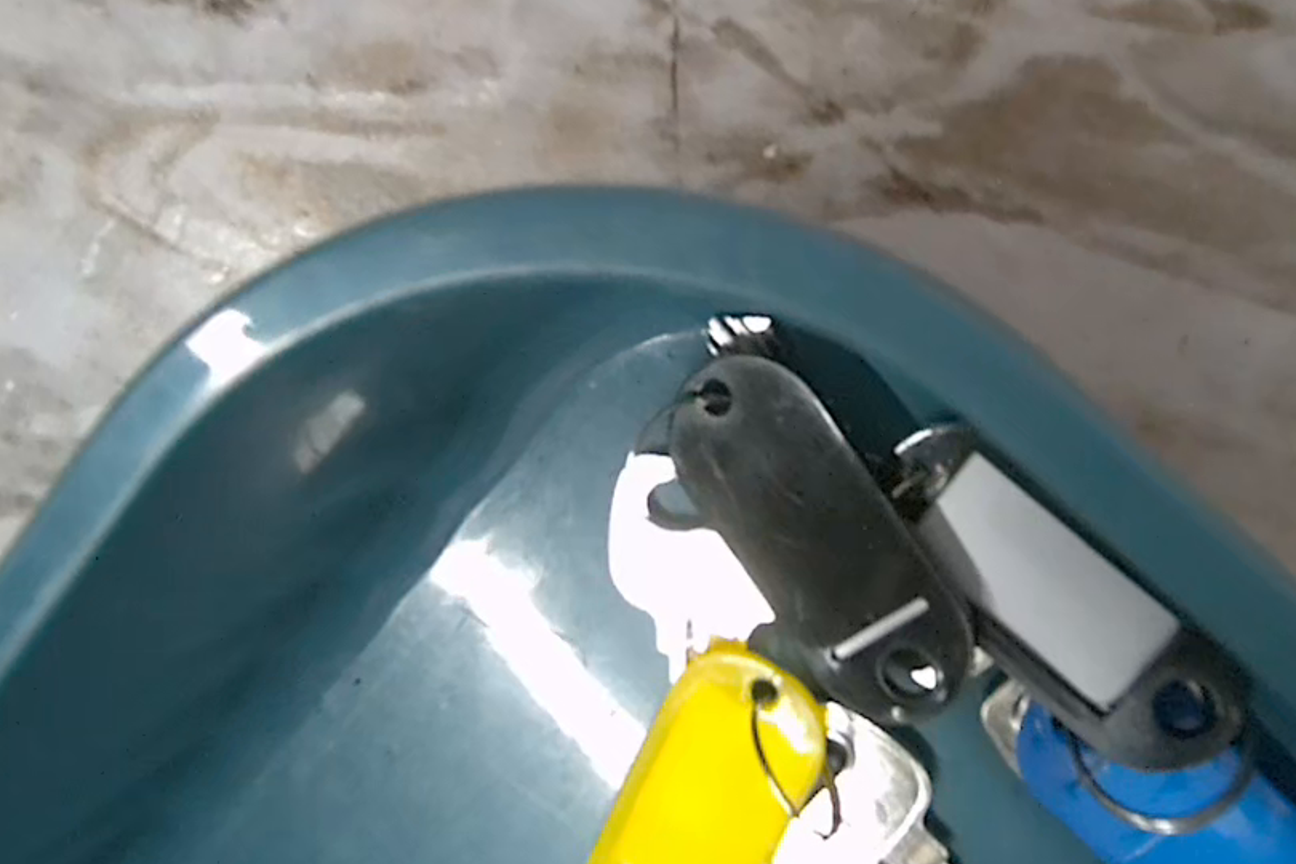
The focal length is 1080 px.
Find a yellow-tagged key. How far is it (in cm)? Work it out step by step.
Location: (730, 760)
Endpoints: (629, 772), (774, 853)
Size in the image = sqrt((774 - 629)^2 + (853 - 772)^2) = 166 px
Real size ≈ 2.1 cm
Distance = focal length * real size / size in the image = 1080 * 2.1 / 166 = 13.7 cm
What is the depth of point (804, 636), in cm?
13.0
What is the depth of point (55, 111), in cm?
14.7
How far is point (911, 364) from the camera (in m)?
0.069
